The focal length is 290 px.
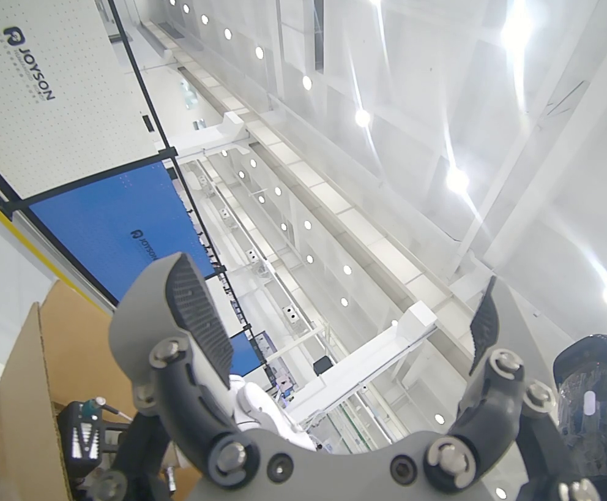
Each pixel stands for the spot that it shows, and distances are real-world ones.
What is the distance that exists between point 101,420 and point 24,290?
209.5 cm

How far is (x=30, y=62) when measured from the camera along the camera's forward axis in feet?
5.346

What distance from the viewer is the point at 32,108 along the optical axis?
175.9 centimetres

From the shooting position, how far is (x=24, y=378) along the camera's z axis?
0.752 feet

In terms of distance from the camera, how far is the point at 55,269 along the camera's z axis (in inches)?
90.19

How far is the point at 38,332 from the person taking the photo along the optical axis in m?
0.235

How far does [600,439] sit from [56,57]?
255.6 centimetres

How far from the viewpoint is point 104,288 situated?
8.967 feet

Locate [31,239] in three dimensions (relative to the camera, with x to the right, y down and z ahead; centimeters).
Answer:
(-187.6, -7.7, 214.4)

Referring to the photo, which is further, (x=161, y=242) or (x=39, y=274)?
(x=161, y=242)

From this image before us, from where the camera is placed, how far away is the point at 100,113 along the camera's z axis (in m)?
1.934

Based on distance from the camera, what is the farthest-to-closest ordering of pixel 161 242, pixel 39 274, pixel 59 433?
pixel 161 242, pixel 39 274, pixel 59 433

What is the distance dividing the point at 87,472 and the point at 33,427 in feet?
0.371

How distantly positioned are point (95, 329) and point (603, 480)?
26.58 inches

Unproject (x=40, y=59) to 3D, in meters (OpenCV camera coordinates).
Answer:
(-1.415, -1.021, 1.639)

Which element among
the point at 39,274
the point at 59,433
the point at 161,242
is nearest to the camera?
the point at 59,433

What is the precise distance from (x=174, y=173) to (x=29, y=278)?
3.828 feet

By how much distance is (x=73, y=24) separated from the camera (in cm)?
161.5

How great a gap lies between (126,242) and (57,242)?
44.3 centimetres

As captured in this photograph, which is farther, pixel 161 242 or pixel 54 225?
pixel 161 242

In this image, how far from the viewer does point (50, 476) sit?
18.1 cm

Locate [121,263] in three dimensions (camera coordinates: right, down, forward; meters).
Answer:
(-1.559, 0.115, 2.654)
